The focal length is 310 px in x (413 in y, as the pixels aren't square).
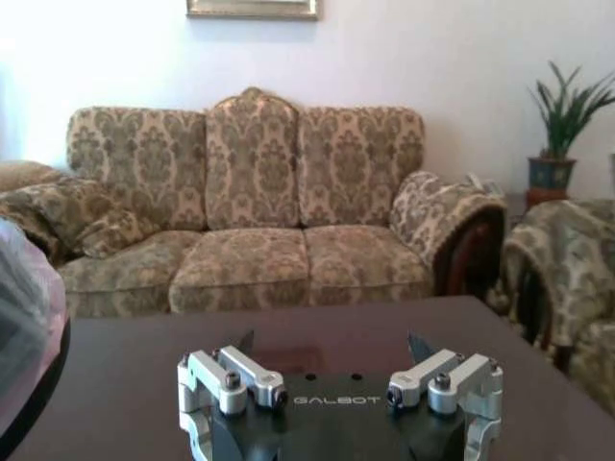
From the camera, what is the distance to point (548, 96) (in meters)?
2.108

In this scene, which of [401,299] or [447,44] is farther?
[447,44]

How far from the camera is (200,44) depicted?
1.962m

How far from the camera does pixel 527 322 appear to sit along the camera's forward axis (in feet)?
4.192

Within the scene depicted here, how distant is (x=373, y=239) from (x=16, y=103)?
2.266 meters

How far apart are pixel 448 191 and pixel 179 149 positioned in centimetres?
143.4

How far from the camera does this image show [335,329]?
0.839 m

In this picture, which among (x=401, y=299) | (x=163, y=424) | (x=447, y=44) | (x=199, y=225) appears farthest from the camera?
(x=447, y=44)

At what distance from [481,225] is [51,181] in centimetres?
219.7

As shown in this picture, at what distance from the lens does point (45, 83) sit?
1934 mm

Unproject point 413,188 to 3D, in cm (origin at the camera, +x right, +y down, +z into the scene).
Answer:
(56.8, -18.9, 170.8)

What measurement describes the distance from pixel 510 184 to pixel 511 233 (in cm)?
133.2

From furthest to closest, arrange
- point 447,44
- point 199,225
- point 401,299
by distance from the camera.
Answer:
point 447,44
point 199,225
point 401,299

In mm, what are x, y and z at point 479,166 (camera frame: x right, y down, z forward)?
(1215, -367, 2233)

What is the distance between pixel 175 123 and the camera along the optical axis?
5.794 feet

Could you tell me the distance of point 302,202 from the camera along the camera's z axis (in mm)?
1834

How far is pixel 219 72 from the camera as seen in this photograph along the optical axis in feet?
6.560

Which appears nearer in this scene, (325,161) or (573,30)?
(325,161)

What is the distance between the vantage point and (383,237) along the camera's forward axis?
1.637 metres

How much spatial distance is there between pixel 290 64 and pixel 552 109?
1.699 metres

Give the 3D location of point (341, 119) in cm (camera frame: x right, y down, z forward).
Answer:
(18.5, -50.5, 182.4)

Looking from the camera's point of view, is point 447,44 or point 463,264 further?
point 447,44

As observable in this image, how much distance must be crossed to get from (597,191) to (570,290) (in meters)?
1.805
